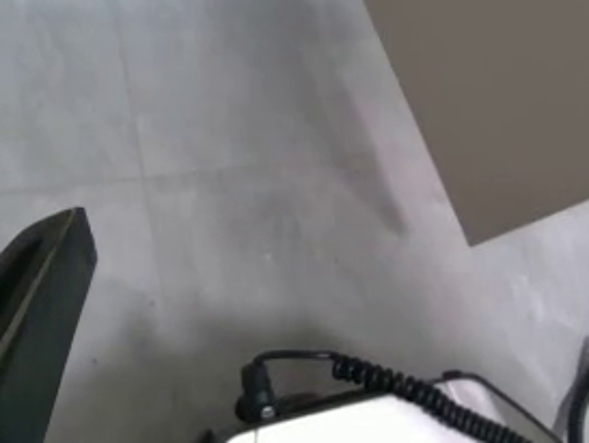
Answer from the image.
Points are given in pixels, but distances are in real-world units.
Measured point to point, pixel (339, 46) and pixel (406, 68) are 0.188 meters apart.
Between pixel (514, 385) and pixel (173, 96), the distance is 0.550 meters.
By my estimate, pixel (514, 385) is 0.873 meters from the camera.
